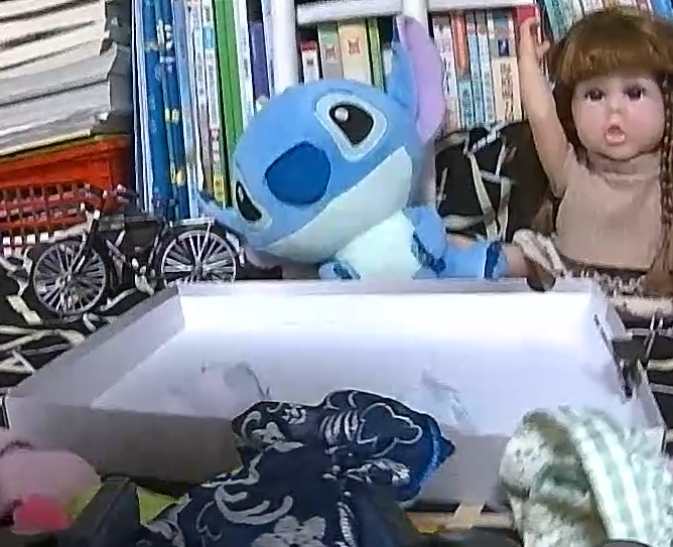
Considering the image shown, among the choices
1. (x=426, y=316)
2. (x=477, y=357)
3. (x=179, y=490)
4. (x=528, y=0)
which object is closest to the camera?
(x=179, y=490)

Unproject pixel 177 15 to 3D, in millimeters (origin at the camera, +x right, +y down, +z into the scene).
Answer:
(-133, -226, 618)

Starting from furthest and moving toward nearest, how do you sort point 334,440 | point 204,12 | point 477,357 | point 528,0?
point 204,12 → point 528,0 → point 477,357 → point 334,440

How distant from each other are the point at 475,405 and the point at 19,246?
1.585 ft

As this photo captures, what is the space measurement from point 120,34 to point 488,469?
1.676 ft

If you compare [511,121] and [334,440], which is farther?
[511,121]

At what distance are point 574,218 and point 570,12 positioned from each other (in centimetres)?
20.7

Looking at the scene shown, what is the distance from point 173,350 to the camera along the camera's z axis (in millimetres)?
496

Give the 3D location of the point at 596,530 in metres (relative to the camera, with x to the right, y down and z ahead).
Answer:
(0.076, 0.071, 0.197)

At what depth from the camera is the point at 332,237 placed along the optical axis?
530 mm

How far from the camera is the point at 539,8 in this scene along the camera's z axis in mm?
575

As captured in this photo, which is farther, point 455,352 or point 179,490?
point 455,352

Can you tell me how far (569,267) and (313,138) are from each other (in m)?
0.211

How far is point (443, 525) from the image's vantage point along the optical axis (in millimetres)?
285

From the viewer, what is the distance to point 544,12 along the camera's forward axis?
23.58 inches

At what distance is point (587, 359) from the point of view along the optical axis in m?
0.430

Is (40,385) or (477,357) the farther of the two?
(477,357)

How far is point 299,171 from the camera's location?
0.510 meters

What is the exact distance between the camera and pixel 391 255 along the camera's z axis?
52.8 cm

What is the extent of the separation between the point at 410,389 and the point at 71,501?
20.6cm

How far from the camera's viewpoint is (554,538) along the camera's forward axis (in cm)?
22.0

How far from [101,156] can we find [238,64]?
0.145 metres

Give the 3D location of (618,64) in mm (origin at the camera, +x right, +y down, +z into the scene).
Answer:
(190, -140, 466)
